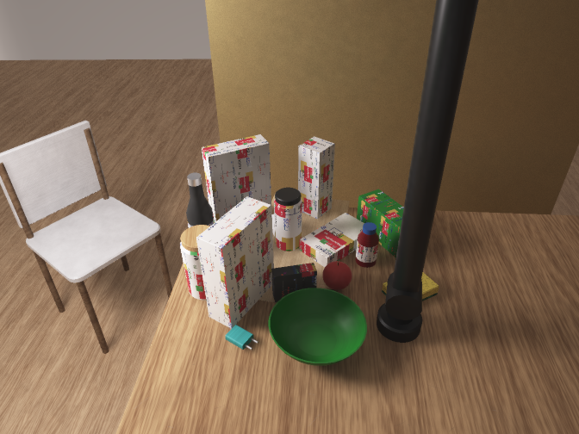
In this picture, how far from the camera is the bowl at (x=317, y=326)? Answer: Approx. 947 mm
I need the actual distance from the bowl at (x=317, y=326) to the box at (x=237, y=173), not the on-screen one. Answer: Approx. 422 mm
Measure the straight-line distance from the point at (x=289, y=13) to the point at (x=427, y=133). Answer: Approx. 757 mm
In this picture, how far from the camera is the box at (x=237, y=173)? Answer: Approx. 1132 mm
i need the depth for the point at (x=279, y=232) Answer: Approx. 1110 mm
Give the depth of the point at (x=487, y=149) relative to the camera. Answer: Approx. 1462 mm
